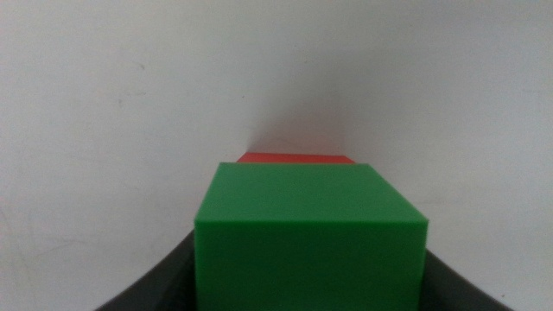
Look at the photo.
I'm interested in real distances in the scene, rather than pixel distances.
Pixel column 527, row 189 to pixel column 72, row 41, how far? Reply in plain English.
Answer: ~232mm
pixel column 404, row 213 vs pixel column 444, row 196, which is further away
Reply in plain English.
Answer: Looks like pixel column 444, row 196.
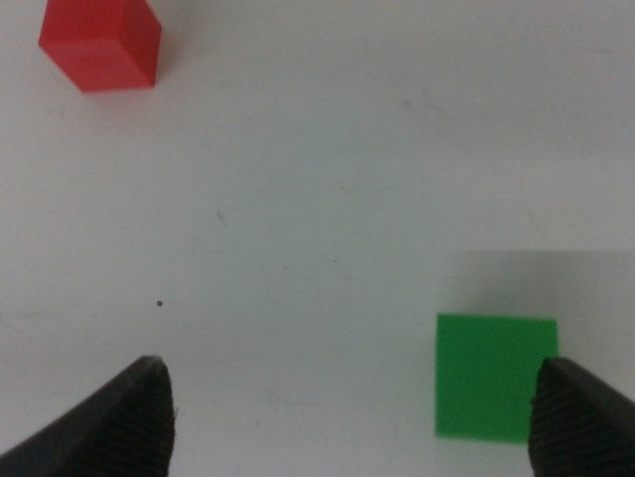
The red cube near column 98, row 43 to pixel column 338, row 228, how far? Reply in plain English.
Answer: ~172mm
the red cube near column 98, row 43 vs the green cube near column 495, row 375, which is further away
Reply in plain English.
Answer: Looks like the red cube.
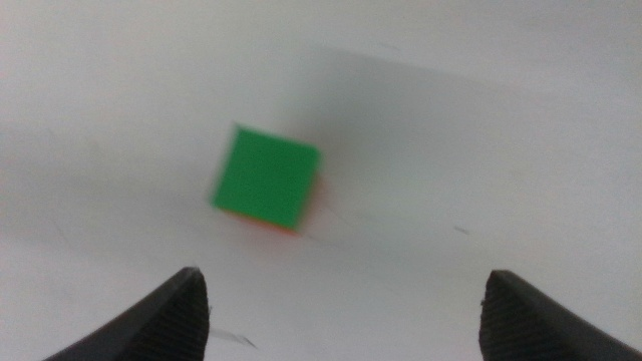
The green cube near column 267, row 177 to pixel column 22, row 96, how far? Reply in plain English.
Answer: ~253mm
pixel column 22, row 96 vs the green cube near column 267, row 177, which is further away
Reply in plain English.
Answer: Looks like pixel column 22, row 96.
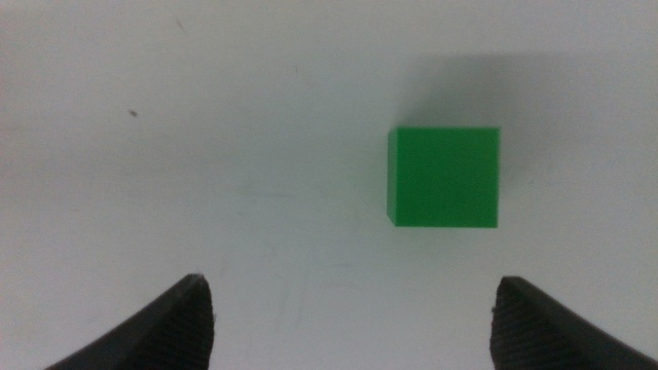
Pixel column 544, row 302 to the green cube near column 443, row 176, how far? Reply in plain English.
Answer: ~127mm
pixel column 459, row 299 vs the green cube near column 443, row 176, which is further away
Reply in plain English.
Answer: Looks like pixel column 459, row 299.
